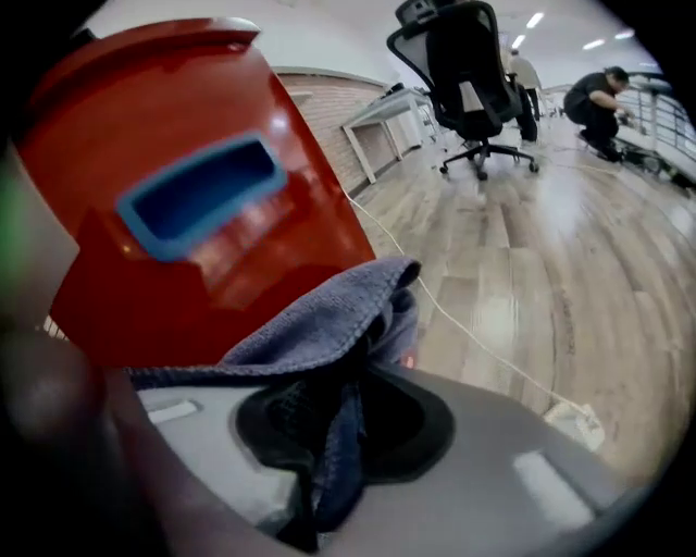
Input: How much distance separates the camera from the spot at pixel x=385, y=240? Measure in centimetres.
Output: 74.0 cm.
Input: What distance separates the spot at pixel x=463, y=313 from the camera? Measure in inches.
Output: 13.7 in.
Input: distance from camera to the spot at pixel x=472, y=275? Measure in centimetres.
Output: 40.2 cm.
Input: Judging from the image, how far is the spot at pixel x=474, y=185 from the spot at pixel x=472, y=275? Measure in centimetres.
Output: 71.9 cm.
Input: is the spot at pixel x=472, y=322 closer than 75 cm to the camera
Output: Yes.
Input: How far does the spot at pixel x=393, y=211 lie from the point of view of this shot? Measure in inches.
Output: 36.9 in.
